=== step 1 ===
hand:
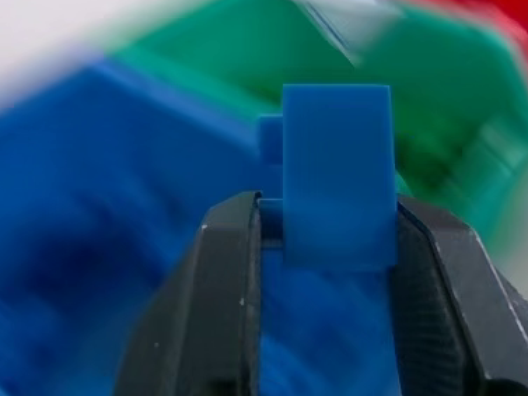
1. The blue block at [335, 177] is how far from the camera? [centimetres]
8.8
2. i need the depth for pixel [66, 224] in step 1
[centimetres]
22.6
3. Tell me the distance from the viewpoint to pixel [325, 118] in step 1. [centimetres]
8.9
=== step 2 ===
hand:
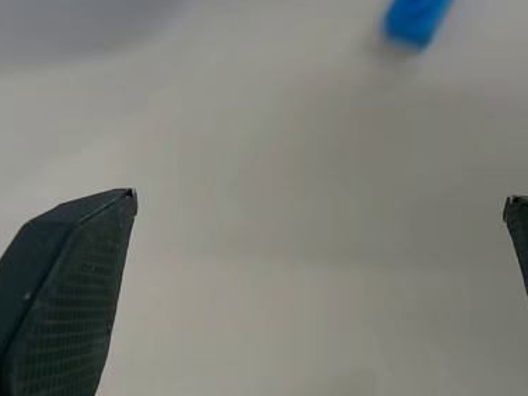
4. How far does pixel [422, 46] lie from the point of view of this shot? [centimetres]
18.2
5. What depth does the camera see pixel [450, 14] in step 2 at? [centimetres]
18.5
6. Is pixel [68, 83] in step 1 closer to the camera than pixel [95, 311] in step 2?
No
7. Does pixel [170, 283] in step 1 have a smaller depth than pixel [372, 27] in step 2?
Yes
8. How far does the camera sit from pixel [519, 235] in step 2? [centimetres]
9.5
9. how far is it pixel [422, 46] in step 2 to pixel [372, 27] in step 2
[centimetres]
2.0
